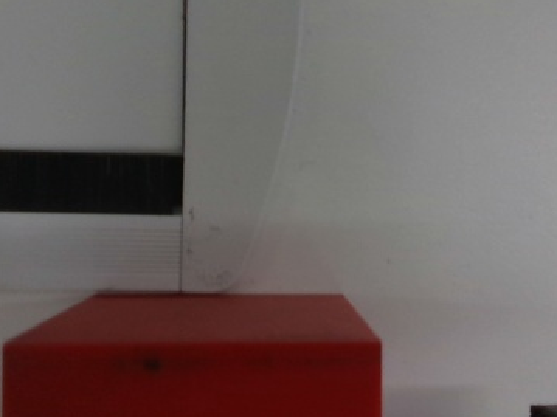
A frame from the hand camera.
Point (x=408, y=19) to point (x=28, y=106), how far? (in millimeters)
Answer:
About 84 mm, straight-line.
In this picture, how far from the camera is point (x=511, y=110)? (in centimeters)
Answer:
Close to 15.1 cm.
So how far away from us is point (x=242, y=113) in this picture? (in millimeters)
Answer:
It's about 148 mm away.
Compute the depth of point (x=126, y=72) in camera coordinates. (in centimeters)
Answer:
Its depth is about 14.9 cm.
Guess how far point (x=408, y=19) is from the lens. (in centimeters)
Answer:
Roughly 15.0 cm.
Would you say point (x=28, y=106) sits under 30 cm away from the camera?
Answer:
Yes.
